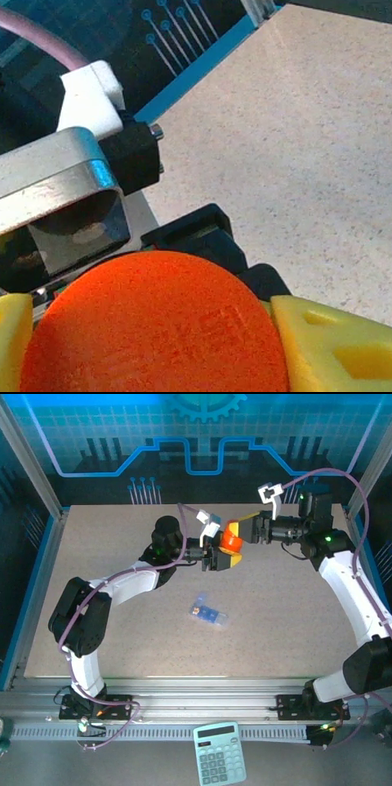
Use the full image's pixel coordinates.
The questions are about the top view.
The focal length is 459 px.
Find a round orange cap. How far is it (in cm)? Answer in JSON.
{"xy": [152, 338], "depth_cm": 7.7}
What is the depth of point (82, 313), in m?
0.081
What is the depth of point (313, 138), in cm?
58.5
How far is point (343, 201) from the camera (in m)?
0.501
